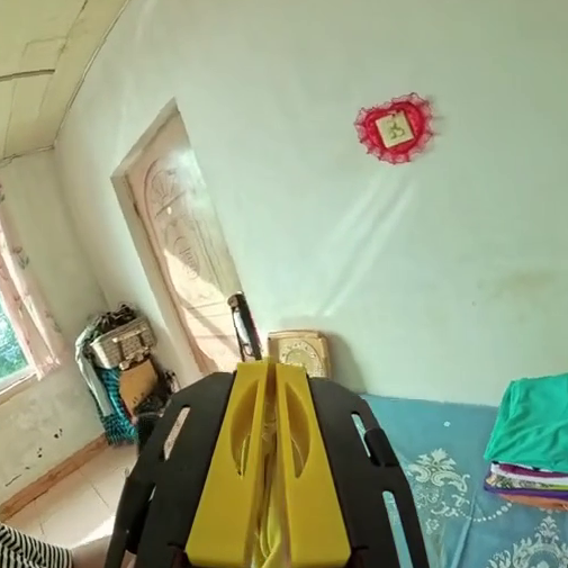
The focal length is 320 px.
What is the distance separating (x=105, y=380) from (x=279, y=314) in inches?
72.84

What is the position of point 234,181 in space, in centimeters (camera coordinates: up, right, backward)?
(53.6, -24.6, -163.0)

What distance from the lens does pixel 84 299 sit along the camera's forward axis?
9.864 ft

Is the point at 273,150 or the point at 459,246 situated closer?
the point at 459,246

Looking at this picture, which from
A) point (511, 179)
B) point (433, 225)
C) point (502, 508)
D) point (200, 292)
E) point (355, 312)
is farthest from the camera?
point (200, 292)

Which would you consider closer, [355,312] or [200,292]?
[355,312]

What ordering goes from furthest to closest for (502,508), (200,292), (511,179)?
(200,292) → (511,179) → (502,508)

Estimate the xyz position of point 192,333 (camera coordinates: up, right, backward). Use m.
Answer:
(-0.379, -0.741, -2.491)

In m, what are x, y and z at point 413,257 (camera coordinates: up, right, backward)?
(0.120, 0.489, -1.179)

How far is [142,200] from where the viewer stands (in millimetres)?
2385

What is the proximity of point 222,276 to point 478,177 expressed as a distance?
1.50 m

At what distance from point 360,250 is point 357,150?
39.8cm

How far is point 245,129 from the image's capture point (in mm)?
1488

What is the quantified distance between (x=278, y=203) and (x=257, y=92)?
536 millimetres

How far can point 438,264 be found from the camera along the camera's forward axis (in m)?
1.12

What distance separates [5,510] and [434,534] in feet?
12.31

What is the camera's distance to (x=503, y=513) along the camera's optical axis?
0.59 metres

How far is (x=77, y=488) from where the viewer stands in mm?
2138

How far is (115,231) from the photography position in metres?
2.60

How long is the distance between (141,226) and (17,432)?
2.34m

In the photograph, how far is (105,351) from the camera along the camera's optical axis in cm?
230.1

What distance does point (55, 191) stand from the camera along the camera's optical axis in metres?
2.98

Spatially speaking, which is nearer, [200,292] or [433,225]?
[433,225]
